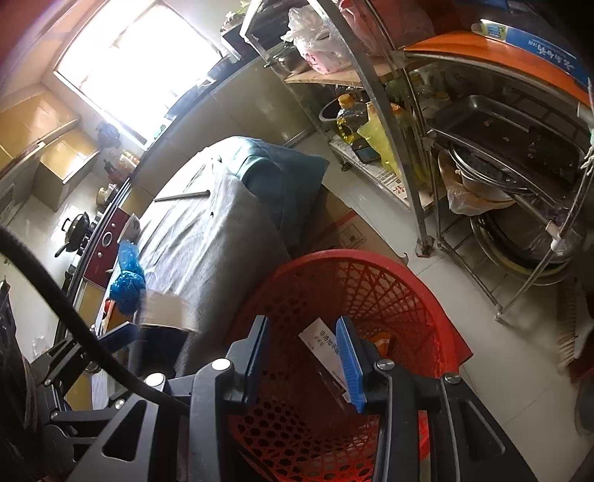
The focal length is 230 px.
Please tell me the depth of the surface at (385, 316) as seen from the camera. Report lengths in m.
0.264 metres.
How far from the camera would you say the surface at (229, 286) is (m)?
0.217 metres.
Which object, the surface at (348, 141) or the surface at (218, 219), has more distance to the camera?
The surface at (348, 141).
Seen from the camera, which is farther off, the surface at (339, 284) or the surface at (189, 144)?
The surface at (189, 144).
If I'm looking through this camera, how far away is the surface at (241, 100) (m)?
1.178 metres.
how far is the surface at (229, 286) from the surface at (218, 219) in real life
Report lengths in m.
0.090 metres.
